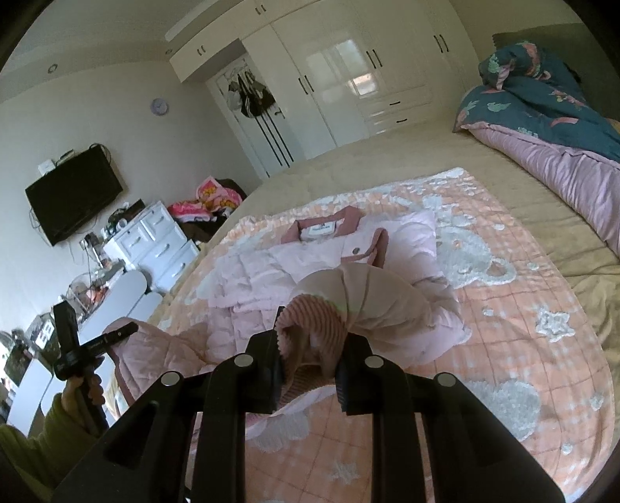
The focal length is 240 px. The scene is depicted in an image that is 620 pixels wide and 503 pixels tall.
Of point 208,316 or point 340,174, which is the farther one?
point 340,174

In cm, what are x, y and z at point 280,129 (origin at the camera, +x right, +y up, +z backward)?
(-40.8, 171.5, -307.0)

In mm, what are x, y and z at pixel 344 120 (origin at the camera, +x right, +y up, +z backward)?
(387, 1457, -2385)

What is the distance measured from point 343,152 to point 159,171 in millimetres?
1795

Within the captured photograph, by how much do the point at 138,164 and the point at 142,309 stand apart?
1.40 m

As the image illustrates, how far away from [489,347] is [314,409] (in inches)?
9.94

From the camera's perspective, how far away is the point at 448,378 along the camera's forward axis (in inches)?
2.49

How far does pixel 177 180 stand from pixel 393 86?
2.50 m

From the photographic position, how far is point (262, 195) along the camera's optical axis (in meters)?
1.46

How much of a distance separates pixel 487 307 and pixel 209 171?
300.7 centimetres

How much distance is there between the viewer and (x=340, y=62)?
1.96 m

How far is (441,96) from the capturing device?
1.91m

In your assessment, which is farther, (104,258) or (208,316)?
(104,258)

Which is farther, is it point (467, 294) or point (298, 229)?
point (298, 229)

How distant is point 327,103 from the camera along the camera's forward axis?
2.30 metres

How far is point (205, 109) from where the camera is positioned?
2.71 m

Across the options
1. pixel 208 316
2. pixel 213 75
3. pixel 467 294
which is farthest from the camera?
pixel 213 75

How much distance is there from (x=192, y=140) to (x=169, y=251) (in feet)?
5.37

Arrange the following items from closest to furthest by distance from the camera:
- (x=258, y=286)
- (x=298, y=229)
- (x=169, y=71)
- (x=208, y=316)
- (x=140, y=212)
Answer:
(x=258, y=286), (x=208, y=316), (x=298, y=229), (x=140, y=212), (x=169, y=71)

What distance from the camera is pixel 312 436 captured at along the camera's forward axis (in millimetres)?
252

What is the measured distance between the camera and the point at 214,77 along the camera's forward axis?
268.0 centimetres

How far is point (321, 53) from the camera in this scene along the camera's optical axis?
6.326 ft

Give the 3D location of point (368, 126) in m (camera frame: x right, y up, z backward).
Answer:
(0.651, 1.392, -2.362)
